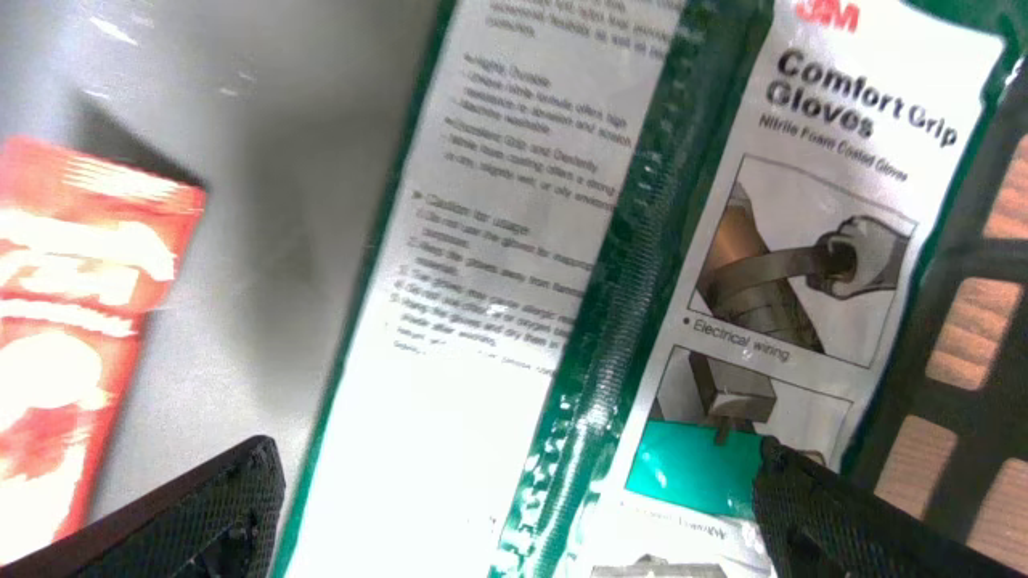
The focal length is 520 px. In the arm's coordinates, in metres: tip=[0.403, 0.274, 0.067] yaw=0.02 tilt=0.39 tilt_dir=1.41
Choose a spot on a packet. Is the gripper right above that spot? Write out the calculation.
Packet: pixel (98, 219)
Going straight down, the gripper lands at: (502, 407)
Error right in the picture: about -0.098 m
Error up in the picture: about 0.048 m
Picture right, in the arm's axes = (cos(yaw), sin(yaw)) = (cos(0.02), sin(0.02)) = (1.000, 0.020)
Picture up, in the arm's axes = (-sin(yaw), cos(yaw)) = (-0.020, 1.000)
Move = error right * picture right + error up * picture up = -0.098 * (1.000, 0.020) + 0.048 * (-0.020, 1.000) = (-0.099, 0.046) m
Goal = tip + move = (0.403, 0.274) + (-0.099, 0.046) = (0.304, 0.320) m
Distance to move = sqrt((-0.099)^2 + 0.046^2) = 0.109 m
Lined up (within 0.02 m)? 0.109 >= 0.02, so no
